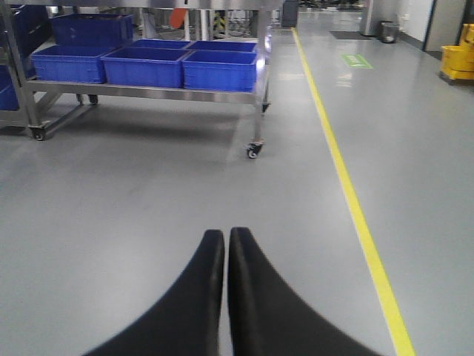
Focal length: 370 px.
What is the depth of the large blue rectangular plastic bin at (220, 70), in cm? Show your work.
Physical size: about 40.1 cm
Opposite edges: (183, 69), (254, 72)
Apparent size = sqrt((254 - 183)^2 + (72 - 69)^2) = 71 px
Depth = focal length * physical size / apparent size = 370 * 40.1 / 71 = 209.0 cm
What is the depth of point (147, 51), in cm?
237.3
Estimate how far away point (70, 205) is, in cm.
173.9
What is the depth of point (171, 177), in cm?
198.0
